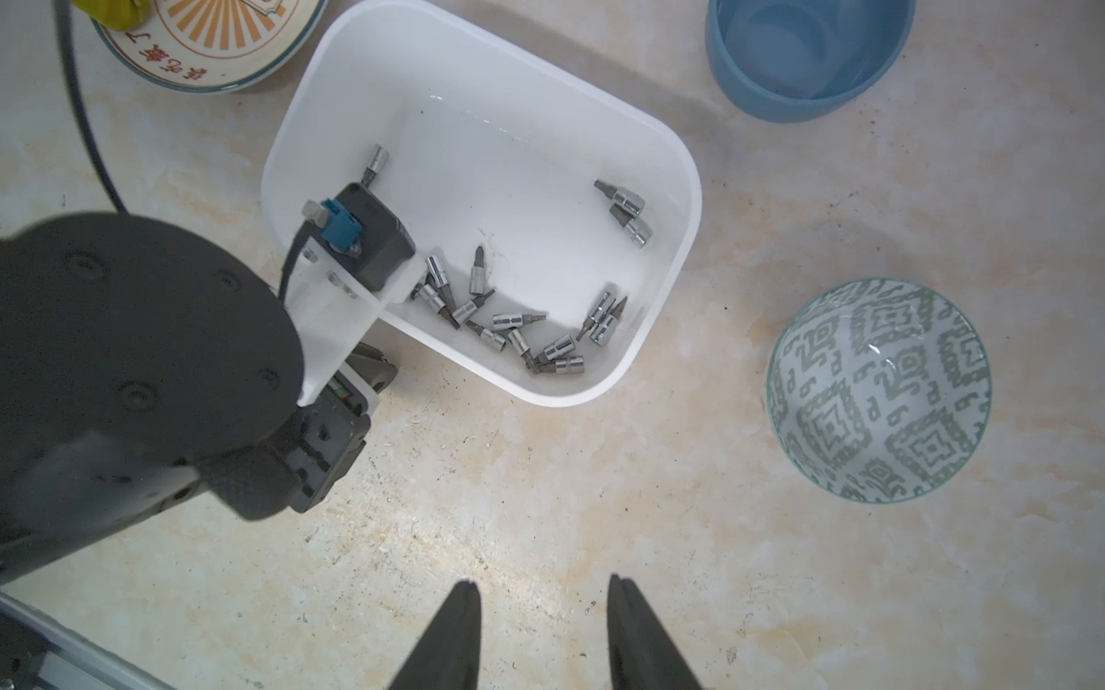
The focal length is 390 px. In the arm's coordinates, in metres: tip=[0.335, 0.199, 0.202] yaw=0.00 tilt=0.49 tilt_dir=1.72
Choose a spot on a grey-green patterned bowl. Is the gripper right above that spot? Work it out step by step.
Grey-green patterned bowl: pixel (879, 388)
Going straight down, the gripper lands at: (567, 445)
Error right in the picture ≈ 0.205 m
Error up in the picture ≈ 0.042 m
Picture right, in the arm's axes = (cos(yaw), sin(yaw)) = (cos(0.00), sin(0.00)) = (1.000, 0.000)
Picture up, in the arm's axes = (-sin(yaw), cos(yaw)) = (0.000, 1.000)
Move = error right × picture right + error up × picture up = 0.205 × (1.000, 0.000) + 0.042 × (0.000, 1.000) = (0.205, 0.042) m
Goal = tip + move = (0.335, 0.199) + (0.205, 0.042) = (0.540, 0.241) m
Length of the move = √(0.205² + 0.042²) = 0.209 m
Lined up (within 0.02 m)? 0.209 ≥ 0.02, so no
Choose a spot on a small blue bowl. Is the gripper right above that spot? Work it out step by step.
Small blue bowl: pixel (808, 54)
Going straight down, the gripper lands at: (567, 445)
Error right in the picture ≈ 0.165 m
Error up in the picture ≈ 0.257 m
Picture right, in the arm's axes = (cos(yaw), sin(yaw)) = (cos(0.00), sin(0.00)) = (1.000, 0.000)
Picture up, in the arm's axes = (-sin(yaw), cos(yaw)) = (0.000, 1.000)
Move = error right × picture right + error up × picture up = 0.165 × (1.000, 0.000) + 0.257 × (0.000, 1.000) = (0.165, 0.257) m
Goal = tip + move = (0.335, 0.199) + (0.165, 0.257) = (0.500, 0.456) m
Length of the move = √(0.165² + 0.257²) = 0.305 m
Lined up (within 0.02 m)? 0.305 ≥ 0.02, so no
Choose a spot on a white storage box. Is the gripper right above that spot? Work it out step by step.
White storage box: pixel (670, 156)
Going straight down, the gripper lands at: (567, 445)
Error right in the picture ≈ 0.060 m
Error up in the picture ≈ 0.168 m
Picture right, in the arm's axes = (cos(yaw), sin(yaw)) = (cos(0.00), sin(0.00)) = (1.000, 0.000)
Picture up, in the arm's axes = (-sin(yaw), cos(yaw)) = (0.000, 1.000)
Move = error right × picture right + error up × picture up = 0.060 × (1.000, 0.000) + 0.168 × (0.000, 1.000) = (0.060, 0.168) m
Goal = tip + move = (0.335, 0.199) + (0.060, 0.168) = (0.395, 0.367) m
Length of the move = √(0.060² + 0.168²) = 0.178 m
Lined up (within 0.02 m)? 0.178 ≥ 0.02, so no
